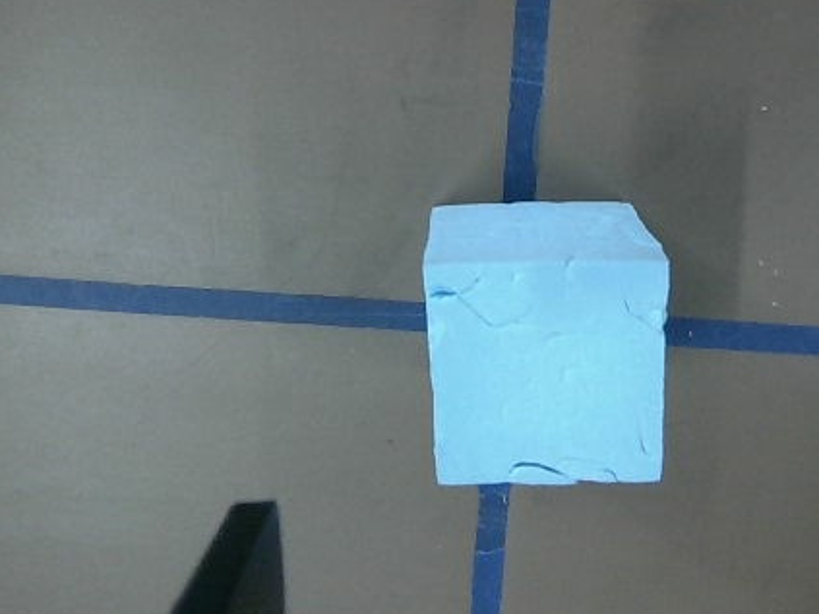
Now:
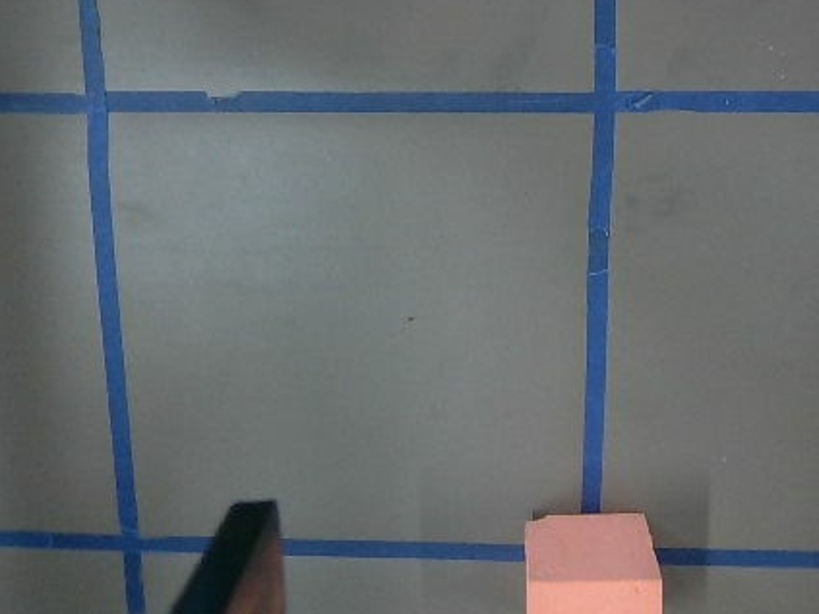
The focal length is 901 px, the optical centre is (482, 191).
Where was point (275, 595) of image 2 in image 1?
on the gripper
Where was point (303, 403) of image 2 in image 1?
out of view
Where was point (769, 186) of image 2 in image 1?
[742, 448]
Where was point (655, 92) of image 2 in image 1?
hidden
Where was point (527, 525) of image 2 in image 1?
out of view
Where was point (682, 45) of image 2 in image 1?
hidden
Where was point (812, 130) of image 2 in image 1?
[809, 377]
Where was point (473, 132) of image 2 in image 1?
[314, 351]
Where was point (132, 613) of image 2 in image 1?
out of view
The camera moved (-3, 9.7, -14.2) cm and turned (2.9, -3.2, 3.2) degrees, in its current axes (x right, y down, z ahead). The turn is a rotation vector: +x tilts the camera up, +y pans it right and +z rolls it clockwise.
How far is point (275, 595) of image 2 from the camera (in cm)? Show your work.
Same point in image 1: it moves with the camera, so can't triangulate
Depth by eye ≈ 14.2 cm
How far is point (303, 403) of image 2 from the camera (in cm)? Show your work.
Same point in image 1: out of view, so can't triangulate
Depth by eye ≈ 46.3 cm
